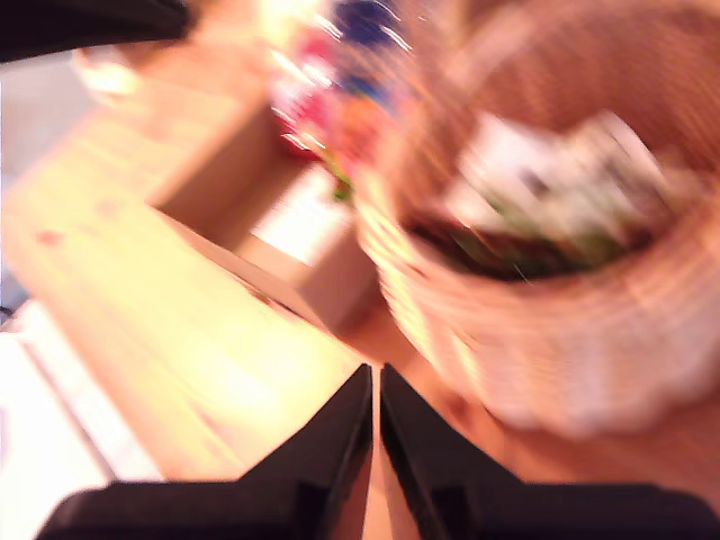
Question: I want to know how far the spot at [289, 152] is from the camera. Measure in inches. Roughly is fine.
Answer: 19 in

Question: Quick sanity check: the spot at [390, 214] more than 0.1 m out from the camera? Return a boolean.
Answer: true

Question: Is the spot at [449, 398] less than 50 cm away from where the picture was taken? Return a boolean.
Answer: true

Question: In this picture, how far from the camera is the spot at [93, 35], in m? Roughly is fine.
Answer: 0.18 m

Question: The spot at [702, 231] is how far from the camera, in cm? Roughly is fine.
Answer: 18 cm

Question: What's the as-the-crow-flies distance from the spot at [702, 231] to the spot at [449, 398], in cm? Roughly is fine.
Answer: 17 cm

